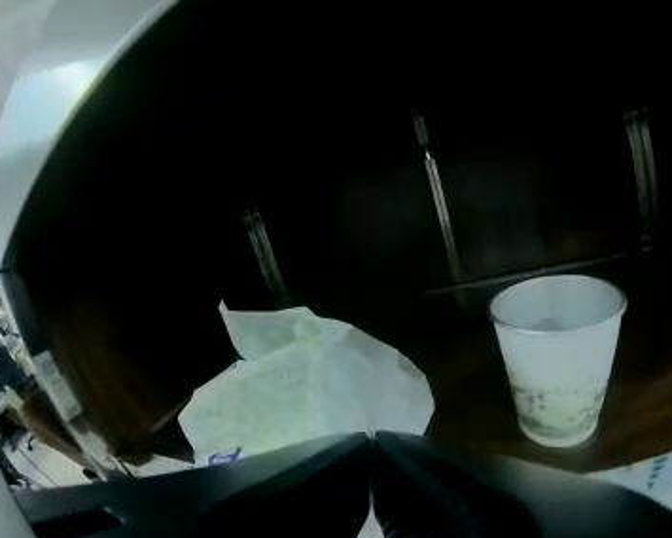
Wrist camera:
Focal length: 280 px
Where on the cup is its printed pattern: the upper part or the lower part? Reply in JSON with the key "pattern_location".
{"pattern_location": "lower part"}
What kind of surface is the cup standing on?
It is standing on a dark brown surface that looks like wood.
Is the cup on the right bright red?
No, it's mostly white.
distance camera the surface at column 582, row 451
(Unit: millimeters) Digits only.
106
